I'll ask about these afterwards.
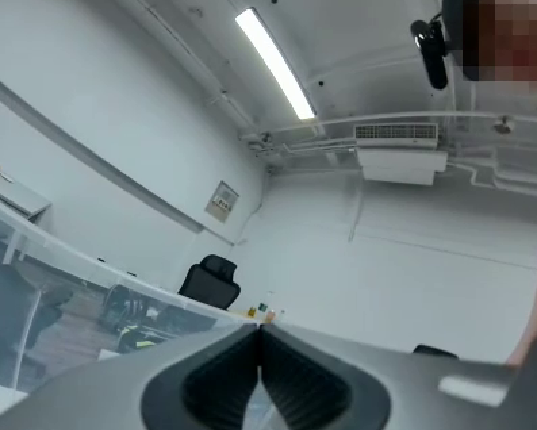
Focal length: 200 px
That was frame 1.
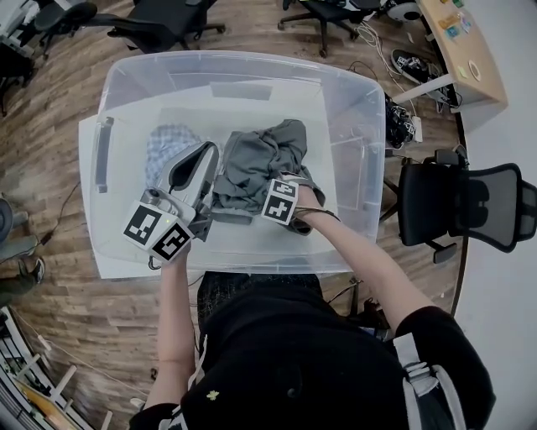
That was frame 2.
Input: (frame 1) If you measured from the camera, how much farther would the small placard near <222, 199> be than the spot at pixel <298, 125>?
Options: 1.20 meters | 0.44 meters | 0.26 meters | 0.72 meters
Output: 0.72 meters
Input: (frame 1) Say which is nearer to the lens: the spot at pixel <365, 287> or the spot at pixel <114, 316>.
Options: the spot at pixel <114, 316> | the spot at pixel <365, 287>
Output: the spot at pixel <114, 316>
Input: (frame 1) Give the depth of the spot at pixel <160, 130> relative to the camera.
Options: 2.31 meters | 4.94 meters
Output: 2.31 meters
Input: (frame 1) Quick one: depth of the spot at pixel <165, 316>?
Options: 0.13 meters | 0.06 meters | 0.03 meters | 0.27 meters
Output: 0.27 meters
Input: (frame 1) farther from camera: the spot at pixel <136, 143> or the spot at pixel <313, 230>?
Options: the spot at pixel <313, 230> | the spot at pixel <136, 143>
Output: the spot at pixel <313, 230>
